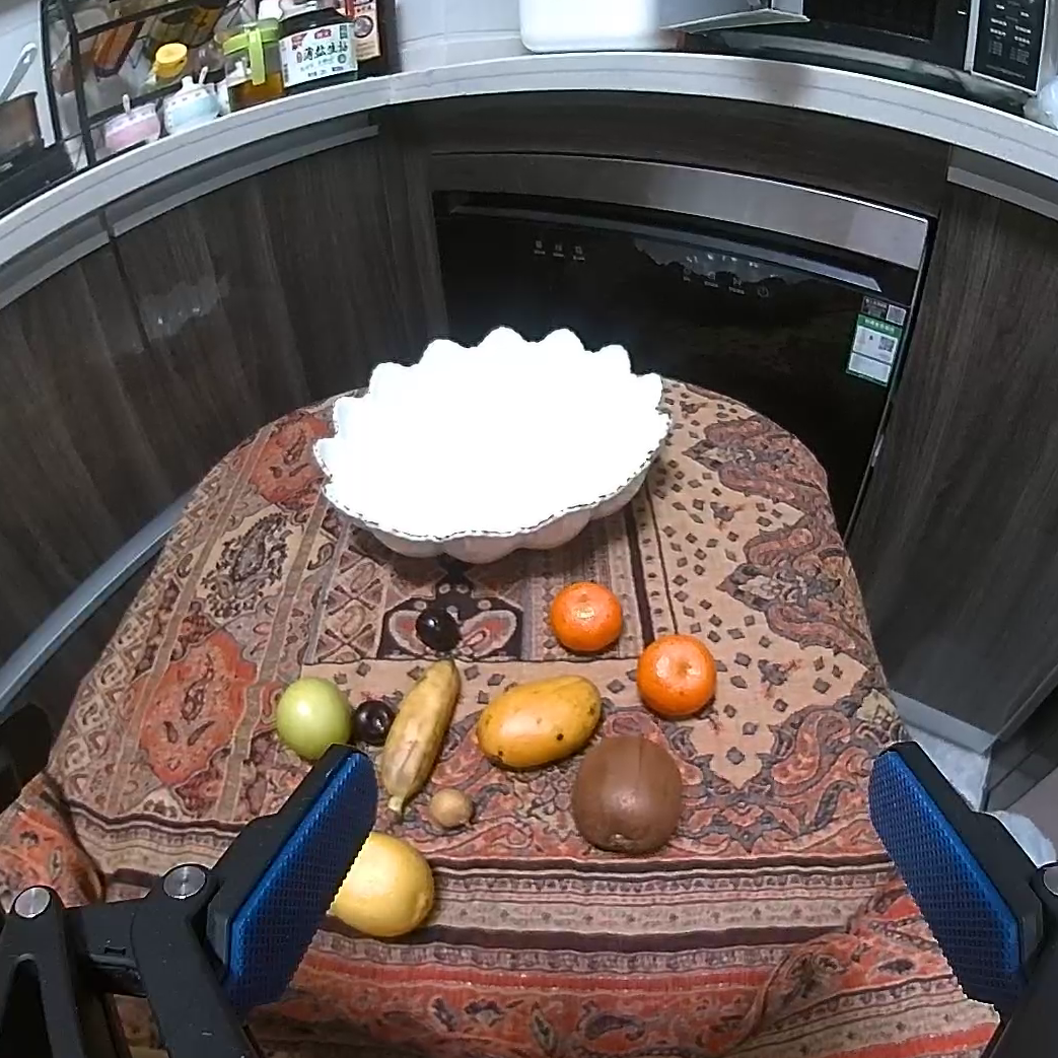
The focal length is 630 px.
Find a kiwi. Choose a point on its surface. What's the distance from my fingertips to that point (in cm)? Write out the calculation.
Where the fingertips would meet: pixel (625, 741), depth ≈ 12.9 cm
Kiwi: pixel (626, 792), depth ≈ 29.1 cm
Ahead = object depth - fingertip depth = 29.1 - 12.9 = 16.2 cm
Right of the fingertips ≈ 0.2 cm
Down from the fingertips ≈ 7.2 cm
Total distance = sqrt(ahead^2 + right^2 + down^2) = sqrt(16.2^2 + 0.2^2 + 7.2^2) = 17.7 cm
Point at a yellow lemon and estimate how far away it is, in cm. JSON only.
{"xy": [384, 898], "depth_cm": 25.3}
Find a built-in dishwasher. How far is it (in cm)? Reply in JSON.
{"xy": [751, 289], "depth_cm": 56.8}
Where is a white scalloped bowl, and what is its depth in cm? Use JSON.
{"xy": [491, 449], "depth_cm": 54.4}
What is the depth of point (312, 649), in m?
0.40
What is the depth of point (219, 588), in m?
0.44
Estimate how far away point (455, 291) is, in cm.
77.1
